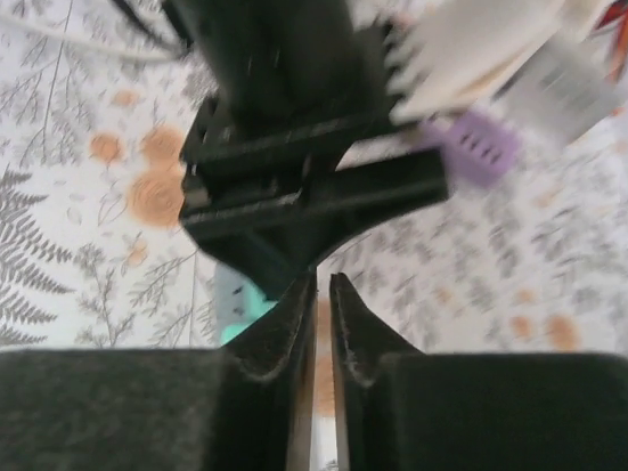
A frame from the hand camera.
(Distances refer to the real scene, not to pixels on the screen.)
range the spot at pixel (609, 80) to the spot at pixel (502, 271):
0.250 meters
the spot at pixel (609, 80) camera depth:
0.140 meters
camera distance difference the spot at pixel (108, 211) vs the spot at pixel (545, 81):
0.168 meters
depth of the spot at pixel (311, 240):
0.190 meters
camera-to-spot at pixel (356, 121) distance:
0.147 meters
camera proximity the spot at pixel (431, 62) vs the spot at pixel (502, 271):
the spot at pixel (431, 62)
